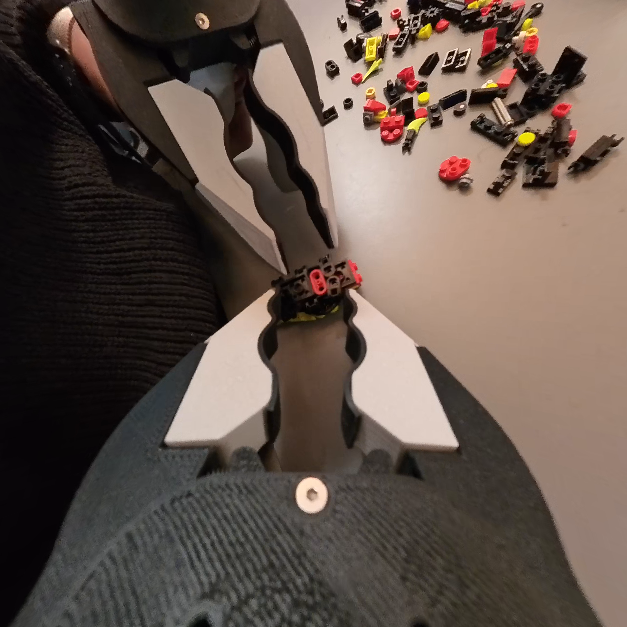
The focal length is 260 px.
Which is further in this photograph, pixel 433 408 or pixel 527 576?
pixel 433 408

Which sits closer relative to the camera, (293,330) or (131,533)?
(131,533)

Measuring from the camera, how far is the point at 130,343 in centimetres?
13.9

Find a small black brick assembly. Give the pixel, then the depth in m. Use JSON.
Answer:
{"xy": [319, 283], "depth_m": 0.152}

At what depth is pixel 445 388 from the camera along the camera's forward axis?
0.077 m

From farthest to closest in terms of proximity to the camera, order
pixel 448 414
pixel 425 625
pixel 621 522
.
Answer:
1. pixel 621 522
2. pixel 448 414
3. pixel 425 625

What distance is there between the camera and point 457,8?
7.86 inches

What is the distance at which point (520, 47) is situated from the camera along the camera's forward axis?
0.183 m

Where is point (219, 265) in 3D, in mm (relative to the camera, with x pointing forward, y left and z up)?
(205, 73, 38)

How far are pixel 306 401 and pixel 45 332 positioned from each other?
0.433 feet

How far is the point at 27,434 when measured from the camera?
114 mm

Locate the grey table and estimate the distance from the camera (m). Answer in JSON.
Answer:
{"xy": [474, 305], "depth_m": 0.146}

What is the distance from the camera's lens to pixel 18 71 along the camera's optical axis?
131 millimetres

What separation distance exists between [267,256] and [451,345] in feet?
0.370

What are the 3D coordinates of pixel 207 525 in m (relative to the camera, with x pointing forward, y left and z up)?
(0.046, 0.019, -0.037)

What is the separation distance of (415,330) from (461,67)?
0.198m

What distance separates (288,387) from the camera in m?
0.162

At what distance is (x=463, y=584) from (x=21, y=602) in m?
0.181

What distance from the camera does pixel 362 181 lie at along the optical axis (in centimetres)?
19.0
